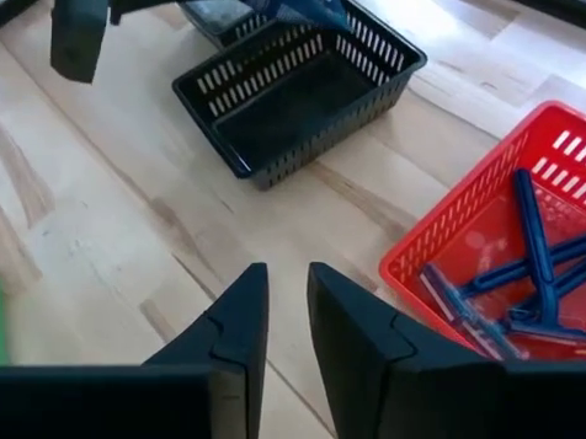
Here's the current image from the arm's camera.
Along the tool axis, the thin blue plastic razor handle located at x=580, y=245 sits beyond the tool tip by 12.4 cm.
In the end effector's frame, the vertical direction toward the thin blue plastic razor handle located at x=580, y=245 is down.
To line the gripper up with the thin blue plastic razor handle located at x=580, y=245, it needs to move 18.4 cm to the right.
